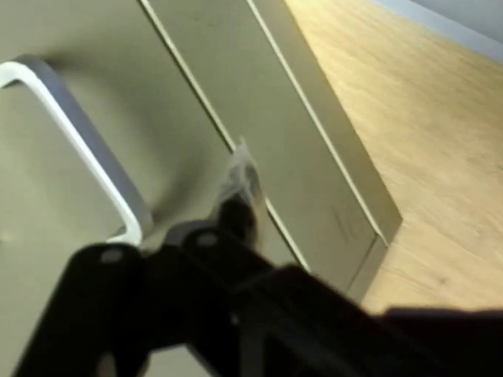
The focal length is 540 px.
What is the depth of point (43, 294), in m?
0.23
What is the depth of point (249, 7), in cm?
37.8
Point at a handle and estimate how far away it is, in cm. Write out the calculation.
Location: (83, 143)
Opposite edges: (9, 61), (143, 235)
Apparent size = sqrt((143 - 9)^2 + (235 - 61)^2) = 220 px
True size: about 9.1 cm
Distance = focal length * true size / apparent size = 540 * 9.1 / 220 = 22.3 cm
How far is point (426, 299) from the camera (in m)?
0.48
